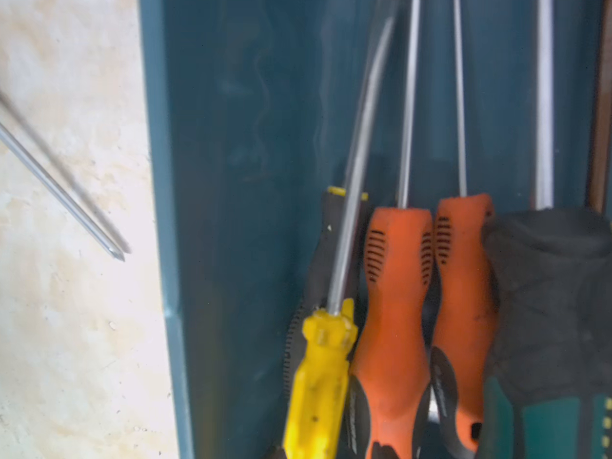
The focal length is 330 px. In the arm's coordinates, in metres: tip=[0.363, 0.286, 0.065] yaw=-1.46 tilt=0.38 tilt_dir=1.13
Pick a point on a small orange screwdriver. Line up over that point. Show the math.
Small orange screwdriver: at (464, 327)
Spot straight below the gripper: (337, 440)
Error right in the image ≈ 0.034 m
Error up in the image ≈ 0.031 m
Image right, in the arm's axes = (cos(yaw), sin(yaw)) = (cos(-1.46), sin(-1.46)) = (0.111, -0.994)
Image up, in the arm's axes = (-sin(yaw), cos(yaw)) = (0.994, 0.111)
Move = error right · image right + error up · image up = 0.034 · (0.111, -0.994) + 0.031 · (0.994, 0.111) = (0.035, -0.030) m
Goal = tip + move = (0.363, 0.286) + (0.035, -0.030) = (0.398, 0.256) m
Length of the move = √(0.035² + (-0.030)²) = 0.046 m
Lined up already (within 0.02 m)? 0.046 ≥ 0.02, so no
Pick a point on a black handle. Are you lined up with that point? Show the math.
Black handle: at (562, 363)
Spot straight below the gripper: (337, 440)
Error right in the image ≈ 0.054 m
Error up in the image ≈ 0.033 m
Image right, in the arm's axes = (cos(yaw), sin(yaw)) = (cos(-1.46), sin(-1.46)) = (0.111, -0.994)
Image up, in the arm's axes = (-sin(yaw), cos(yaw)) = (0.994, 0.111)
Move = error right · image right + error up · image up = 0.054 · (0.111, -0.994) + 0.033 · (0.994, 0.111) = (0.039, -0.050) m
Goal = tip + move = (0.363, 0.286) + (0.039, -0.050) = (0.402, 0.236) m
Length of the move = √(0.039² + (-0.050)²) = 0.063 m
Lined up (within 0.02 m)? 0.063 ≥ 0.02, so no
